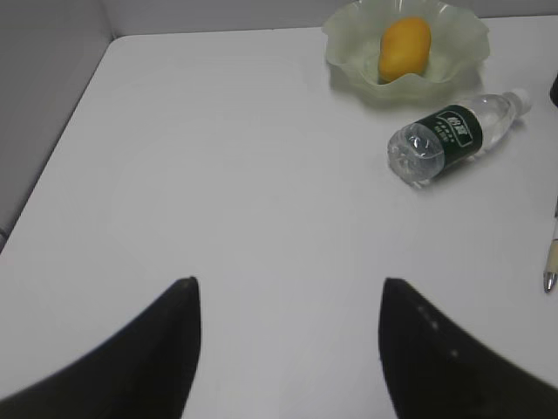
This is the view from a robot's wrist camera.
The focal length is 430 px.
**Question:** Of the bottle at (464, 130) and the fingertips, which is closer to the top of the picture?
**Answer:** the bottle at (464, 130)

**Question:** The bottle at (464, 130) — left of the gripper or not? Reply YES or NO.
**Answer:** NO

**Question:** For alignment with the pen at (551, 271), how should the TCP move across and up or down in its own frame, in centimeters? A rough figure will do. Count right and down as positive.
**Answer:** [23, 12]

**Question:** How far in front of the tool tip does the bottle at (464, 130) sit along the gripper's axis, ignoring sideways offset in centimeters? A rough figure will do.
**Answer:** 32

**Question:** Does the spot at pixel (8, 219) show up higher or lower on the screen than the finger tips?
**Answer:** higher

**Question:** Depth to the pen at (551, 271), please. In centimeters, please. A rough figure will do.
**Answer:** 36

